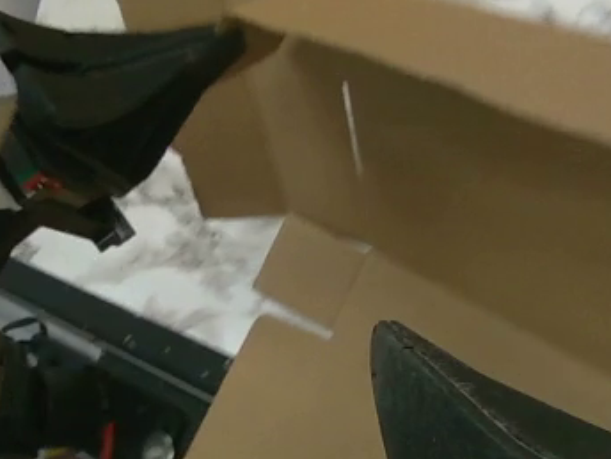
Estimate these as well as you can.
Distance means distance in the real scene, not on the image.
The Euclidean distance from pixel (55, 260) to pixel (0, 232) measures 399 millimetres.
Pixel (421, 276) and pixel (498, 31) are 207 millimetres apart.
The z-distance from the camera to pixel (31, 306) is 616 millimetres.
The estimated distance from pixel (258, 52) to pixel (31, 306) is 421 millimetres.
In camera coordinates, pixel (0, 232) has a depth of 229 millimetres.
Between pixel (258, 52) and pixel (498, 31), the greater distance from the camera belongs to pixel (258, 52).
